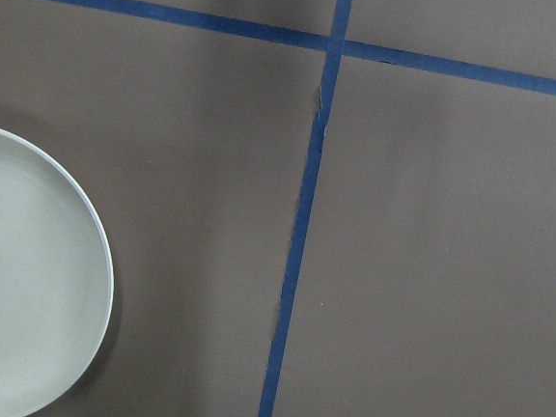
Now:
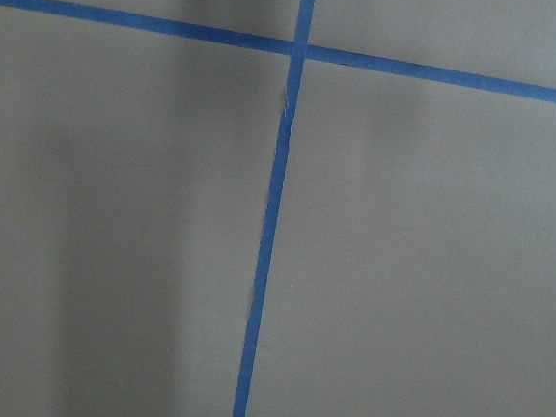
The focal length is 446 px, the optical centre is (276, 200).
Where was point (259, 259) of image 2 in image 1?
[286, 273]
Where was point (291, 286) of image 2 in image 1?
[320, 303]
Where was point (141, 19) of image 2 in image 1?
[165, 11]
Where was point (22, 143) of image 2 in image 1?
[35, 142]
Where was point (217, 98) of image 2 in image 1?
[245, 98]
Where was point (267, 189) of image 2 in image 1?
[297, 197]
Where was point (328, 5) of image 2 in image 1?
out of view
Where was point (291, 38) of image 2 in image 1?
[328, 32]
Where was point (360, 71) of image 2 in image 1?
[402, 70]
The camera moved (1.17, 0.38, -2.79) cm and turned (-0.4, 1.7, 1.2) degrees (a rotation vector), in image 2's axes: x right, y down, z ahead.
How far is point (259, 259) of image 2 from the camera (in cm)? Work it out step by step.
In image 1: (286, 273)
Lens distortion: small
Without the rotation = (286, 273) rotated by (0.4, -1.7, -1.2) degrees = (274, 270)
Parallax in x = 274 − 259 = 15 px
Pixels from centre = 274 − 276 = -2 px
Depth = (focal length × move right − pixels from centre × move ahead) / parallax = (446 × 1.17 − (-2) × (-2.79)) / 15 = (521.82 − 5.58) / 15 = 516.24 / 15 = 34.4 cm
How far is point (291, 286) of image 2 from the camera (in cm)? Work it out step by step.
In image 1: (320, 303)
Lens distortion: small
Without the rotation = (320, 303) rotated by (0.4, -1.7, -1.2) degrees = (309, 299)
Parallax in x = 309 − 291 = 18 px
Pixels from centre = 309 − 276 = 33 px
Depth = (focal length × move right − pixels from centre × move ahead) / parallax = (446 × 1.17 − 33 × (-2.79)) / 18 = (521.82 − (-92.07)) / 18 = 613.89 / 18 = 34.1 cm
